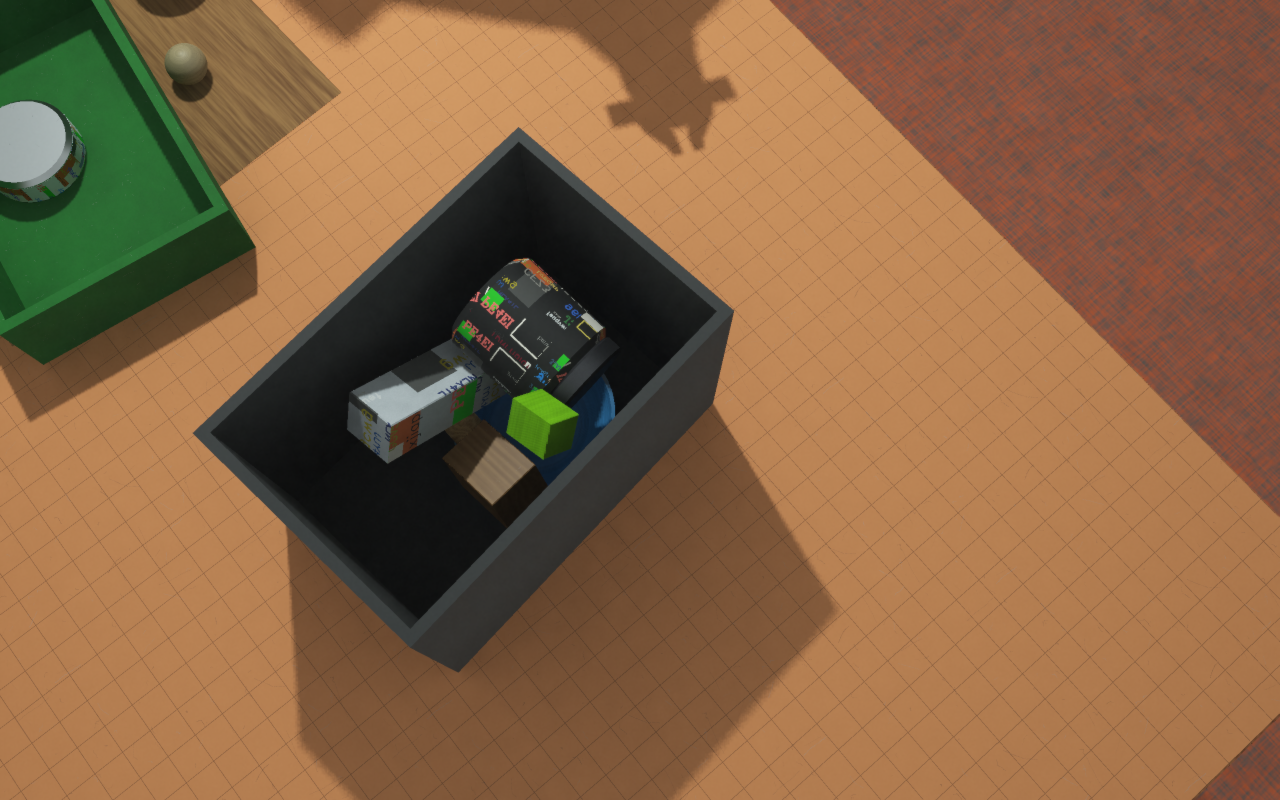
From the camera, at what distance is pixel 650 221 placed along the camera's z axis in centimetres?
107.5

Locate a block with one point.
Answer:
[542, 423]

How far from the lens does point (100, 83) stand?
1.106 meters

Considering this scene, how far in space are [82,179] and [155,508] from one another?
307mm

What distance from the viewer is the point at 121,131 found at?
3.583ft

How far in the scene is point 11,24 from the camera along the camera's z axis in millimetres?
1093

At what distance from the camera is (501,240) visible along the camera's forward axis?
3.126ft

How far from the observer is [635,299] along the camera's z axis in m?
0.934

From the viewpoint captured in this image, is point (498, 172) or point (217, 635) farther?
point (217, 635)

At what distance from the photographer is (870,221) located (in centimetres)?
107.6

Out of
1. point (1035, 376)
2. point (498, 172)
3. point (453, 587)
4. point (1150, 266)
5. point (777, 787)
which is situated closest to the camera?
point (453, 587)

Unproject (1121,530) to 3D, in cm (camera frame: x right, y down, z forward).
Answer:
(39.1, 10.6, 100.1)

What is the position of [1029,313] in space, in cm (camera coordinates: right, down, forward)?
(33.3, -7.4, 105.3)

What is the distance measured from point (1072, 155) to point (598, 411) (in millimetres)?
1367

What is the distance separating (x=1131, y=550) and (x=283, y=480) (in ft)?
2.218

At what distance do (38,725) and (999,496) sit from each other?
0.781 metres

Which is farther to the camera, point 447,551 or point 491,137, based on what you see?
point 491,137

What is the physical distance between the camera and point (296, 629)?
0.974m

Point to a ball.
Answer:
(186,64)
